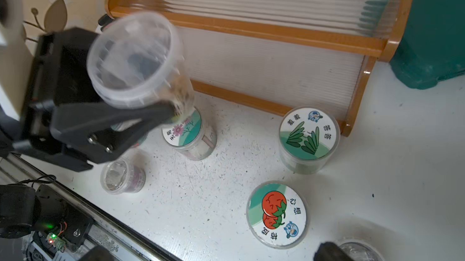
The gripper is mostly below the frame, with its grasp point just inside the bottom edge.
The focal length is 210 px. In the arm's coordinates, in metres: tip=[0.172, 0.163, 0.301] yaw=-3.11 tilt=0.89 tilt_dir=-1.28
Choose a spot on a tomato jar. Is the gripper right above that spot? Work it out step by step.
Tomato jar: at (276, 213)
Where the gripper would land: (262, 239)
Gap right in the image ≈ 0.028 m
Gap up in the image ≈ 0.033 m
Image right, in the arm's axes = (cos(yaw), sin(yaw)) = (cos(-3.11), sin(-3.11)) = (-1.000, -0.032)
Image up, in the arm's axes = (-sin(yaw), cos(yaw)) = (0.032, -1.000)
Move = gap right × image right + gap up × image up = 0.028 × (-1.000, -0.032) + 0.033 × (0.032, -1.000) = (-0.027, -0.034) m
Target = tip + move = (0.172, 0.163) + (-0.027, -0.034) = (0.145, 0.129) m
Distance to move = √((-0.027)² + (-0.034)²) = 0.043 m
Lined up (within 0.02 m)? 0.043 ≥ 0.02, so no
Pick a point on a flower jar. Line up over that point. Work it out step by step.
Flower jar: at (186, 130)
Where the gripper would land: (262, 239)
Gap right in the image ≈ -0.109 m
Gap up in the image ≈ 0.166 m
Image right, in the arm's axes = (cos(yaw), sin(yaw)) = (cos(-3.11), sin(-3.11)) = (-1.000, -0.032)
Image up, in the arm's axes = (-sin(yaw), cos(yaw)) = (0.032, -1.000)
Move = gap right × image right + gap up × image up = -0.109 × (-1.000, -0.032) + 0.166 × (0.032, -1.000) = (0.114, -0.163) m
Target = tip + move = (0.172, 0.163) + (0.114, -0.163) = (0.286, 0.000) m
Distance to move = √(0.114² + (-0.163)²) = 0.199 m
Lined up before the move (within 0.02 m)? 0.199 ≥ 0.02, so no
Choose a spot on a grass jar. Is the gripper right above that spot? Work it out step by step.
Grass jar: at (309, 137)
Where the gripper would land: (262, 239)
Gap right in the image ≈ 0.084 m
Gap up in the image ≈ 0.130 m
Image right, in the arm's axes = (cos(yaw), sin(yaw)) = (cos(-3.11), sin(-3.11)) = (-1.000, -0.032)
Image up, in the arm's axes = (-sin(yaw), cos(yaw)) = (0.032, -1.000)
Move = gap right × image right + gap up × image up = 0.084 × (-1.000, -0.032) + 0.130 × (0.032, -1.000) = (-0.080, -0.133) m
Target = tip + move = (0.172, 0.163) + (-0.080, -0.133) = (0.092, 0.030) m
Distance to move = √((-0.080)² + (-0.133)²) = 0.155 m
Lined up (within 0.02 m)? 0.155 ≥ 0.02, so no
